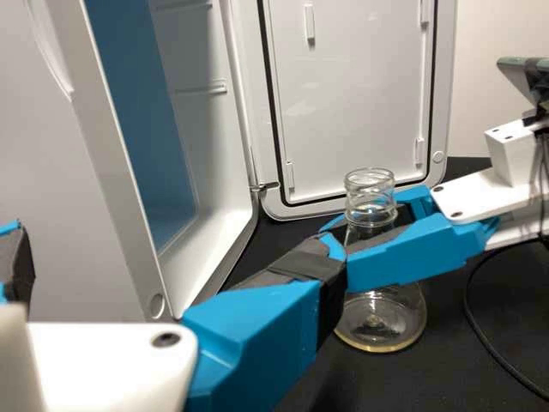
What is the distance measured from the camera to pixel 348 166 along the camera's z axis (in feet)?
1.652

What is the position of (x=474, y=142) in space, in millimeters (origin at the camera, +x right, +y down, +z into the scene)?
(320, -103, 613)

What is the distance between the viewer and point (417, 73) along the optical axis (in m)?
0.475

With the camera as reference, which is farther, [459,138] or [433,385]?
[459,138]

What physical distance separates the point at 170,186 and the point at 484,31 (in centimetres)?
47.7

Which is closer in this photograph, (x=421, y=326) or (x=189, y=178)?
(x=421, y=326)

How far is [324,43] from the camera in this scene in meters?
0.440

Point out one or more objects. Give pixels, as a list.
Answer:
- upright flask [377, 302]

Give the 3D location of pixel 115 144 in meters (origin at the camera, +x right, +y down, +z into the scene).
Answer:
(-0.093, -0.037, 0.230)

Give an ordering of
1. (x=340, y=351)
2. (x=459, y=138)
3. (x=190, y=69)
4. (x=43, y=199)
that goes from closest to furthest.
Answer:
(x=43, y=199)
(x=340, y=351)
(x=190, y=69)
(x=459, y=138)

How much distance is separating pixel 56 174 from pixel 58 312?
102 millimetres

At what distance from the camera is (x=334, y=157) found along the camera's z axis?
19.48 inches

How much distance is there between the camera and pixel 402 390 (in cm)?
26.3

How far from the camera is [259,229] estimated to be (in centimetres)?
50.3

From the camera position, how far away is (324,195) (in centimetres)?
50.6

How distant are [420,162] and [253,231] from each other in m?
0.243

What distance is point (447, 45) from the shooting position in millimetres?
463

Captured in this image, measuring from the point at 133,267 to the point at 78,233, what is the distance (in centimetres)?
3.8
